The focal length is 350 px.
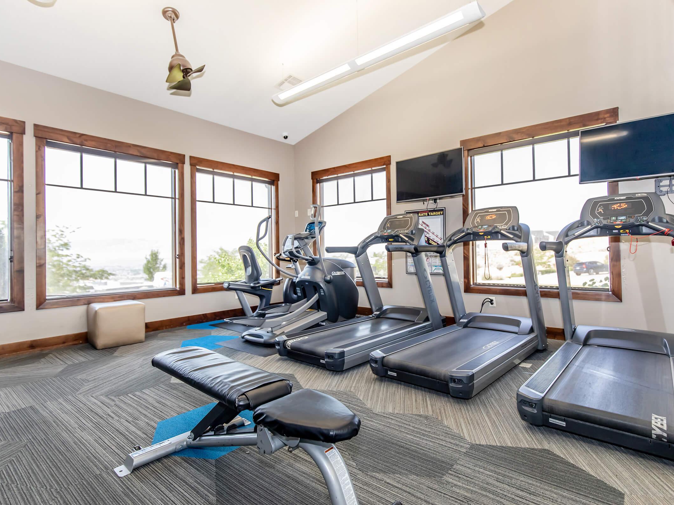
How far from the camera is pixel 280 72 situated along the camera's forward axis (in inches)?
206

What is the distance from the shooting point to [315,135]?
7.04 m

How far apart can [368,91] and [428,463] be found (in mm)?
5826

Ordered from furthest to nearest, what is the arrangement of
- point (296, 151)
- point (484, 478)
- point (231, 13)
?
point (296, 151) > point (231, 13) > point (484, 478)

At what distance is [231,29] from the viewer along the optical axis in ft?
14.1

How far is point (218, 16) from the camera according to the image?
405cm

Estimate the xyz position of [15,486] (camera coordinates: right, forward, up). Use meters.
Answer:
(-1.69, 1.82, -1.23)

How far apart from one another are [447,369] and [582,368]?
106 cm

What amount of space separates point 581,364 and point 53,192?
6199mm

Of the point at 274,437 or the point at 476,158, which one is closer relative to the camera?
the point at 274,437

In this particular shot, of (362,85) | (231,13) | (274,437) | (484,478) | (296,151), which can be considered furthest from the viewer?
(296,151)

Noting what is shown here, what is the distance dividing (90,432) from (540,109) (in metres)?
5.77

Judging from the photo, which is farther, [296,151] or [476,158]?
[296,151]

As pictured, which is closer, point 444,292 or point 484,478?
point 484,478

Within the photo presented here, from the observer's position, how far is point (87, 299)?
187 inches

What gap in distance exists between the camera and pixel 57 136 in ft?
14.8

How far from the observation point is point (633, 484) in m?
1.77

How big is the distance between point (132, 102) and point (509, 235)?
5498 mm

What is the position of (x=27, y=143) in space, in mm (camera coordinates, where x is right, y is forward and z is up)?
(-3852, 4317, 1353)

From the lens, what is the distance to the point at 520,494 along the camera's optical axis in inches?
67.1

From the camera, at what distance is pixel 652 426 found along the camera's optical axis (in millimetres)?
1943

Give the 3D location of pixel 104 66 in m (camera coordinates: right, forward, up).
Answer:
(-2.99, 4.48, 2.40)

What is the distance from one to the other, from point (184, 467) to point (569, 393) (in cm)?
247
